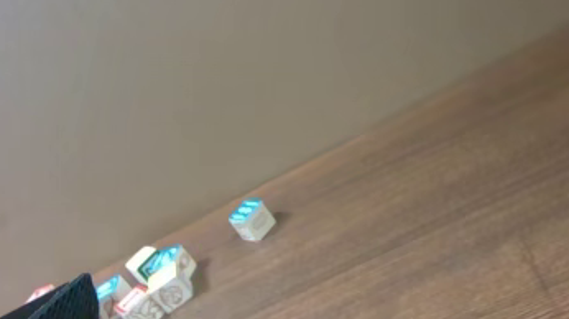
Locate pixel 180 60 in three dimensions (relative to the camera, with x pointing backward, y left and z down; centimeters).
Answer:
(-60.8, 11.4, -11.2)

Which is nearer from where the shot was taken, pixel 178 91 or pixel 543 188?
pixel 543 188

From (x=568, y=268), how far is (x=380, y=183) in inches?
8.80

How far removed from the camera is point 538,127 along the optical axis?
0.441 m

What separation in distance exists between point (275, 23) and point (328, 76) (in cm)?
8.5

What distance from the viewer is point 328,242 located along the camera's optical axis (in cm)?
48.3

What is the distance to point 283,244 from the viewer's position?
1.723ft

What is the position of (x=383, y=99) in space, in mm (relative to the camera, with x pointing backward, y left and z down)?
(-620, -119, -71)

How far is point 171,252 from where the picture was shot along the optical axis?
1.887 ft

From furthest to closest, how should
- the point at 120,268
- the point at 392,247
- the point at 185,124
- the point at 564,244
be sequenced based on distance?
the point at 120,268
the point at 185,124
the point at 392,247
the point at 564,244

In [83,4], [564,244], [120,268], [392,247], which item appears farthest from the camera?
[120,268]

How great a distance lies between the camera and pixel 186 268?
55.9 cm

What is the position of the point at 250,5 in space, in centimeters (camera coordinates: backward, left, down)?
(-57.7, 3.5, -16.7)

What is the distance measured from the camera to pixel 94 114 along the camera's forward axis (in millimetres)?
642

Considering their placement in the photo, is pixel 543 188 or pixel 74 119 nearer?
pixel 543 188

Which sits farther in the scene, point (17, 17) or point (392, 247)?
point (17, 17)

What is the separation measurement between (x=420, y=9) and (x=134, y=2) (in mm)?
310

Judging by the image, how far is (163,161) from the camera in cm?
66.7

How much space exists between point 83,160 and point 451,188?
44.1 cm

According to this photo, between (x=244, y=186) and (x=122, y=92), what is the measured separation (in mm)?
180

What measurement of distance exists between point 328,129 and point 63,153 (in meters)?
0.313

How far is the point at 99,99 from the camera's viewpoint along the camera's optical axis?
63.4 cm

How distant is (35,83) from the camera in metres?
0.627
